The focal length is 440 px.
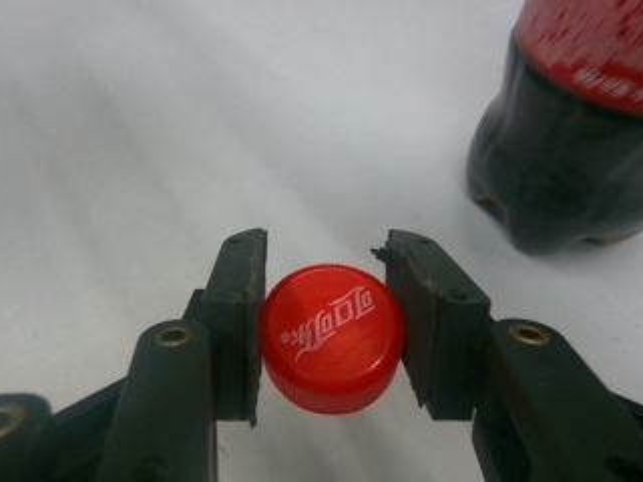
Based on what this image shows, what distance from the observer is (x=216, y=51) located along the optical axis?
240 mm

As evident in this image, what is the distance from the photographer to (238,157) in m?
0.194

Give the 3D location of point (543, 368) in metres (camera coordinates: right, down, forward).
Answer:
(0.031, 0.018, 0.063)

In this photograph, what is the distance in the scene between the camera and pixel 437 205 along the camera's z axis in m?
0.175

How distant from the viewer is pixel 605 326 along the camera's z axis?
0.476ft

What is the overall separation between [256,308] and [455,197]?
0.121 meters

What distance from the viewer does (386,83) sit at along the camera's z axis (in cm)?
21.9

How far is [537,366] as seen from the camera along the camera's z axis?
0.064m

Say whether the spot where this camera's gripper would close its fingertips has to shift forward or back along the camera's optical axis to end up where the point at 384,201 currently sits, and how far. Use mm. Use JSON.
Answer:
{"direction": "forward", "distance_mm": 64}

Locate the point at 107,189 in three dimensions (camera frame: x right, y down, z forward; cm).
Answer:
(-9.5, -2.3, 18.6)

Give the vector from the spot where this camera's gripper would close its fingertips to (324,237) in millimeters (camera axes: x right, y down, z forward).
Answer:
(1, -8, 55)

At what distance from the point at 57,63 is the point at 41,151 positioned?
2.93 inches

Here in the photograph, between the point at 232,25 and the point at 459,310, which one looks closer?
the point at 459,310

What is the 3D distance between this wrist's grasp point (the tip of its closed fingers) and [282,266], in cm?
5.1

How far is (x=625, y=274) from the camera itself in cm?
15.5

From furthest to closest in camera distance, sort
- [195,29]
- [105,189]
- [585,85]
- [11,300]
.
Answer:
[195,29]
[105,189]
[11,300]
[585,85]

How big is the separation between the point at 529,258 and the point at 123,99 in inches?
8.01

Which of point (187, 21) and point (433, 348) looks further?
point (187, 21)

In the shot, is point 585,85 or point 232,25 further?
point 232,25

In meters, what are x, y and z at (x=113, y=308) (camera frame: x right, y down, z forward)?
(-0.076, 0.024, 0.153)

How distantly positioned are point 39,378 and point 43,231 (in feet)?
0.213

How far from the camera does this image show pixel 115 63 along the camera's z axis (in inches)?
9.40

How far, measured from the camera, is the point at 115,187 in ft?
0.612

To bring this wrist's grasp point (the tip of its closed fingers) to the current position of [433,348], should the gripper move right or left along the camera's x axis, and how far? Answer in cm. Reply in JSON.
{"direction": "right", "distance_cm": 1.9}

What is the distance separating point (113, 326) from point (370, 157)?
0.123 m

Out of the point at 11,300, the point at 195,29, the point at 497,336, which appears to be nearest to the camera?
the point at 497,336
